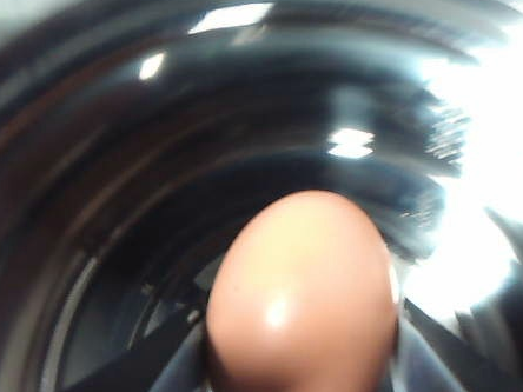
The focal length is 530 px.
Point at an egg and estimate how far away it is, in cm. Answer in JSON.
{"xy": [303, 311], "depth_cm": 9.9}
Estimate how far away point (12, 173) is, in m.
0.181
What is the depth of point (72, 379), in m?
0.207
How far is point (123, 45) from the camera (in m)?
0.180
